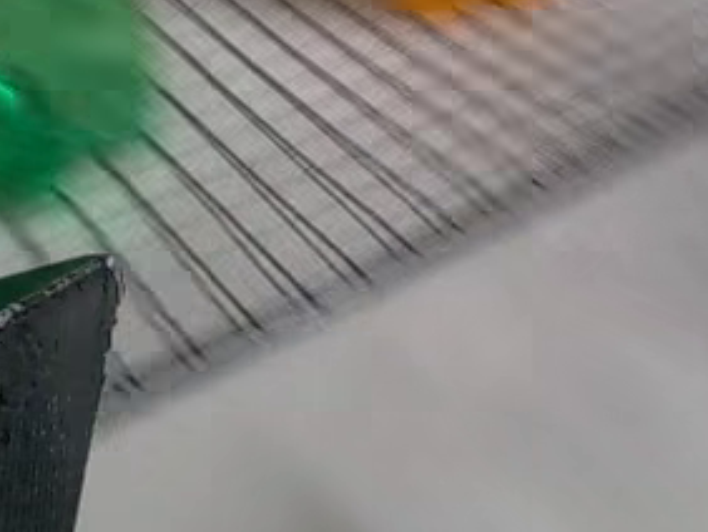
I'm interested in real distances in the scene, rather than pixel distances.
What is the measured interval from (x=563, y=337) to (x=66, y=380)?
0.379 feet

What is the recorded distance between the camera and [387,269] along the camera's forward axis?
199 millimetres

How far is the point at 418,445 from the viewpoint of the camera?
0.166 meters

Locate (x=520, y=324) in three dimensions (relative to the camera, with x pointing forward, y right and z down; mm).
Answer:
(187, 31, 11)

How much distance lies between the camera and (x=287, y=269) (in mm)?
200

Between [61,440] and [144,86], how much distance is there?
15.1 cm

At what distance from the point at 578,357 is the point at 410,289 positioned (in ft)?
0.115

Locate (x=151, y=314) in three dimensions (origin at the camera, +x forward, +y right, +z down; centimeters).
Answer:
(19.1, -3.8, 0.9)

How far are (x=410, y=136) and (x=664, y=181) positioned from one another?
5.9 centimetres

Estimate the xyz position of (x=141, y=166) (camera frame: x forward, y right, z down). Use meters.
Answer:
(0.229, -0.049, -0.023)

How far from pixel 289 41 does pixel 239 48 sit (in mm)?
14

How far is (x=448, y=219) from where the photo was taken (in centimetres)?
21.2

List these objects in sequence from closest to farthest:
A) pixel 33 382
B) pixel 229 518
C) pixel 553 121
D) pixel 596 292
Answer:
pixel 33 382 → pixel 229 518 → pixel 596 292 → pixel 553 121

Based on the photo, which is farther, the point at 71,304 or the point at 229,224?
the point at 229,224

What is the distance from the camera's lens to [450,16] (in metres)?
0.273

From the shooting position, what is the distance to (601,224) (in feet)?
0.686

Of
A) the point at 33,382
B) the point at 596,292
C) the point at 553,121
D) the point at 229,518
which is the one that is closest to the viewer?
the point at 33,382

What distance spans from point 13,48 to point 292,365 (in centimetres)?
8.1

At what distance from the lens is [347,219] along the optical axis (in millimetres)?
213

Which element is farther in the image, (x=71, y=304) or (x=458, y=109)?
(x=458, y=109)

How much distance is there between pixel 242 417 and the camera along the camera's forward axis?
171 mm

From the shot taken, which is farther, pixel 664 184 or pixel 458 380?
pixel 664 184

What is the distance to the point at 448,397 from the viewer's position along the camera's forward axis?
174mm
